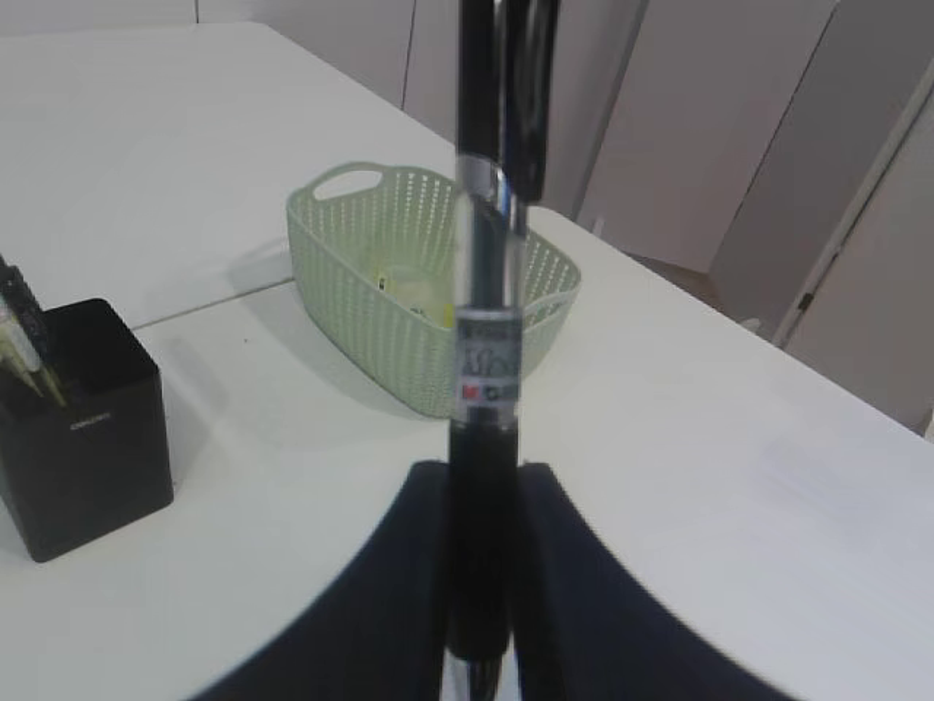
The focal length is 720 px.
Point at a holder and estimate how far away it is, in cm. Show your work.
Location: (85, 463)
Edge pixels: (66, 307), (92, 539)
Size in pixels = √((92 − 66)² + (539 − 307)²) = 233 px
True size ≈ 12.4 cm
Distance from the camera = focal length × true size ÷ size in pixels = 720 × 12.4 ÷ 233 = 38.3 cm
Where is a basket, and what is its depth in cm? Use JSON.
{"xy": [394, 225], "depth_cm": 62.0}
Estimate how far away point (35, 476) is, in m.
0.342
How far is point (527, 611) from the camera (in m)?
0.099
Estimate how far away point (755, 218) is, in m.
1.863
